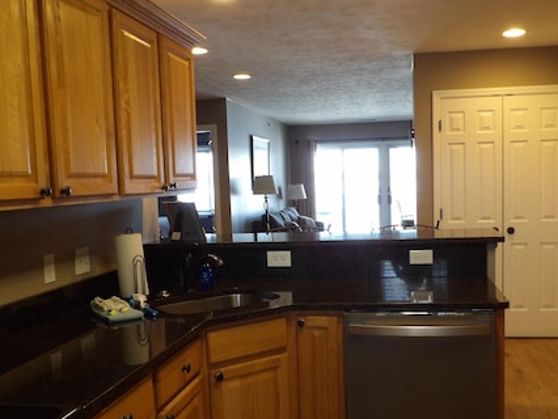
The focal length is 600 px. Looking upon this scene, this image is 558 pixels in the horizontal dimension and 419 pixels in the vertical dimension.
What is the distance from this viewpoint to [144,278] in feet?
9.12

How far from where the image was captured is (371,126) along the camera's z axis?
10.9 meters

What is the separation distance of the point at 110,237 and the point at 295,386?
1153 mm

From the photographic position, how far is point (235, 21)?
4.05 metres

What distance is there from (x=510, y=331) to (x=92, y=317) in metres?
3.80

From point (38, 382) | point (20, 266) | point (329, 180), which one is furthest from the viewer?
point (329, 180)

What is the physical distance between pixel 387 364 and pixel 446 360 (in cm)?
24

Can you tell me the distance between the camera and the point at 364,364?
8.06 feet

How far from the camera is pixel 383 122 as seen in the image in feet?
35.5

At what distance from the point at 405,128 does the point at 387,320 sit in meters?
8.75

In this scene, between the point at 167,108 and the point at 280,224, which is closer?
the point at 167,108

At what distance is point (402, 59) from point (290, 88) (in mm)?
1824

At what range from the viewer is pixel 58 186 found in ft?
6.48

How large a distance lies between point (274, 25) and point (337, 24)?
1.40 feet

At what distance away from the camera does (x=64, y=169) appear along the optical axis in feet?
6.60

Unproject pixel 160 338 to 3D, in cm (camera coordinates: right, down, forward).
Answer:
(-41, 45, 208)

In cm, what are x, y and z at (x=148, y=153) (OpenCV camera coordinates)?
(-56, -24, 264)

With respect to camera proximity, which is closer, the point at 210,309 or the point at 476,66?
the point at 210,309

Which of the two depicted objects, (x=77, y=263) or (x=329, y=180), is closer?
(x=77, y=263)

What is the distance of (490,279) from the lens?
280 cm

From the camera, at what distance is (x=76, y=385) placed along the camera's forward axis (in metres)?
1.60

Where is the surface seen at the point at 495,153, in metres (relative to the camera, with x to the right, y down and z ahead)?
(1.82, -0.47, 4.96)

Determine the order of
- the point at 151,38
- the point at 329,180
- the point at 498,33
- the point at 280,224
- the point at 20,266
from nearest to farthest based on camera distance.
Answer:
the point at 20,266 < the point at 151,38 < the point at 498,33 < the point at 280,224 < the point at 329,180
